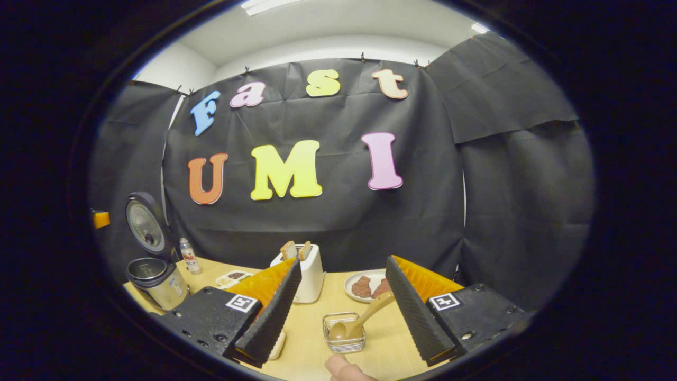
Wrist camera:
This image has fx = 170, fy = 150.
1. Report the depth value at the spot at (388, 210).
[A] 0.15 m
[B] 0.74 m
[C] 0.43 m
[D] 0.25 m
[B] 0.74 m
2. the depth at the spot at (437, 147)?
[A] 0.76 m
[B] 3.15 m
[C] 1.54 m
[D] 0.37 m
[A] 0.76 m
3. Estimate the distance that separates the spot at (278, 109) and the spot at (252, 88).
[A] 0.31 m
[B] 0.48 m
[A] 0.31 m
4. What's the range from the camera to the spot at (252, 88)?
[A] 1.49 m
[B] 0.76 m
[B] 0.76 m
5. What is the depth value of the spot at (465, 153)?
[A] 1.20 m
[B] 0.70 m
[B] 0.70 m
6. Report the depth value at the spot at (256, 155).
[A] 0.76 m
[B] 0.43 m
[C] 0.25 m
[A] 0.76 m
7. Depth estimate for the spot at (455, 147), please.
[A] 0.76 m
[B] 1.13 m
[A] 0.76 m
